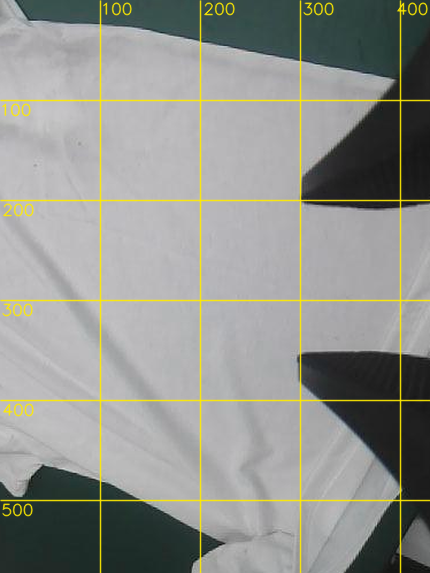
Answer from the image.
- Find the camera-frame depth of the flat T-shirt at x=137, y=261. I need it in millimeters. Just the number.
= 473
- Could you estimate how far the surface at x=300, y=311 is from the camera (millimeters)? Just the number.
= 451
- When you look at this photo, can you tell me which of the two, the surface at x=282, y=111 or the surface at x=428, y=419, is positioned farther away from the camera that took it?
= surface at x=282, y=111
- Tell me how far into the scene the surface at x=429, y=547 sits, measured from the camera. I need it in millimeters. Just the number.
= 546
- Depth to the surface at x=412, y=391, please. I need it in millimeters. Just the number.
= 87
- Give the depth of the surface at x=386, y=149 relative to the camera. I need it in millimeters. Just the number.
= 86
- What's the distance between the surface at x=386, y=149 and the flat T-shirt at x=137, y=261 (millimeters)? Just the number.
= 398
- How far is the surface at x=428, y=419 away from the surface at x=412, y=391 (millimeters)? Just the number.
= 14
